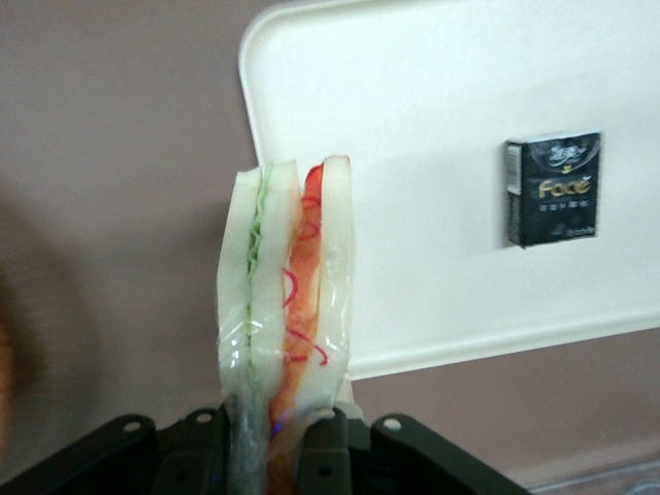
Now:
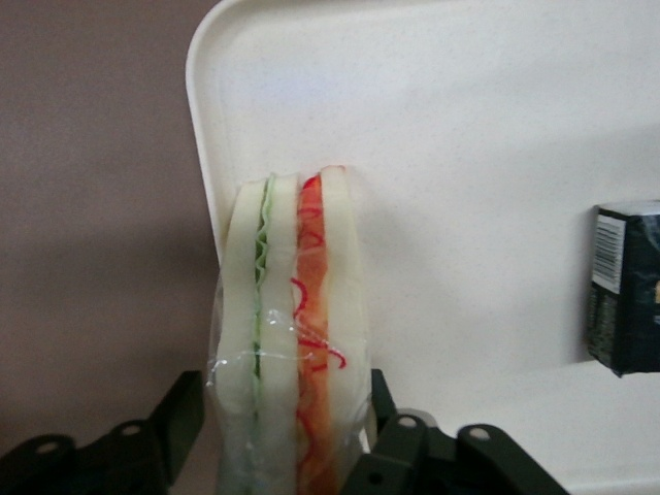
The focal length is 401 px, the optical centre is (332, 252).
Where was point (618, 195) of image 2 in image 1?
[520, 133]
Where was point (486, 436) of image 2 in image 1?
on the gripper
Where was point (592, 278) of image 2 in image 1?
[507, 189]
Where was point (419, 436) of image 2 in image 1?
on the gripper
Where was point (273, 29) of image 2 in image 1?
[293, 32]
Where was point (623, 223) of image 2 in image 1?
[519, 149]
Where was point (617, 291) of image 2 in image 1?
[519, 193]
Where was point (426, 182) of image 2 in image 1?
[396, 130]
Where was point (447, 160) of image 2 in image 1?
[409, 114]
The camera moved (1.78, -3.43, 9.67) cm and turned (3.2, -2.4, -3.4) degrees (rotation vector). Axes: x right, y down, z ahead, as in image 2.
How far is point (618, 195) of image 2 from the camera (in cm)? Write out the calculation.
Same point in image 1: (520, 133)
Lens distortion: small
With the camera's turn undone = (520, 133) rotated by (-3.2, 2.4, 3.4) degrees = (544, 167)
Parallax in x = 544 - 618 = -74 px
Pixels from centre = 544 - 332 = 212 px
Depth = (focal length * move right - pixels from centre * move ahead) / parallax = (401 * 1.78 - 212 * 9.67) / (-74) = (713.78 - 2050.04) / (-74) = -1336.26 / (-74) = 18.1 cm
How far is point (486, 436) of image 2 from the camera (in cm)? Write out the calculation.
Same point in image 1: it moves with the camera, so can't triangulate
Depth by eye ~ 10.5 cm
